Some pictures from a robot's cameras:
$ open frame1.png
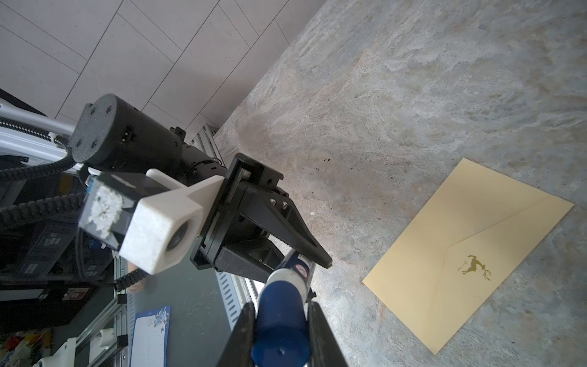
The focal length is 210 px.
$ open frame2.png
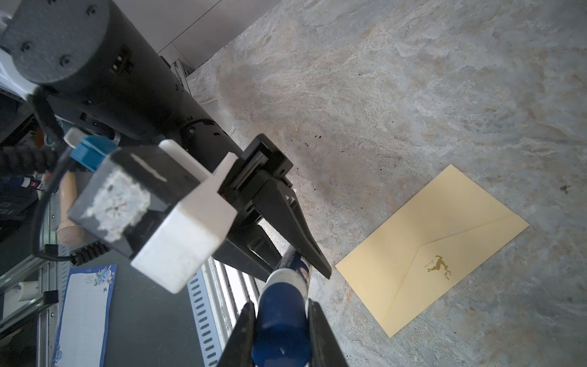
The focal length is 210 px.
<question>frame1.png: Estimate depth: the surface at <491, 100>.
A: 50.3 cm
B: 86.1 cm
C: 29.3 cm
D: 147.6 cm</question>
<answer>C</answer>
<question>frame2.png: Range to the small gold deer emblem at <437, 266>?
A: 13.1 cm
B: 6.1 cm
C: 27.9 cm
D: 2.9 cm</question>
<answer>C</answer>
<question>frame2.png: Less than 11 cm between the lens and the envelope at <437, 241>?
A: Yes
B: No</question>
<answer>B</answer>
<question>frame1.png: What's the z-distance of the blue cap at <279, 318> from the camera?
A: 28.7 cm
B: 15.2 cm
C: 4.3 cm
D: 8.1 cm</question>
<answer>D</answer>
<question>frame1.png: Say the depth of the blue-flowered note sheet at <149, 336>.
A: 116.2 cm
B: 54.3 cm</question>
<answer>B</answer>
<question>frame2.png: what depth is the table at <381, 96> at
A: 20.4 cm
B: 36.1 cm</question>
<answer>B</answer>
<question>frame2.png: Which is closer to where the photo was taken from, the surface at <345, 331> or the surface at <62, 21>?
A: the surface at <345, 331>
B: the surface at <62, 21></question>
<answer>B</answer>
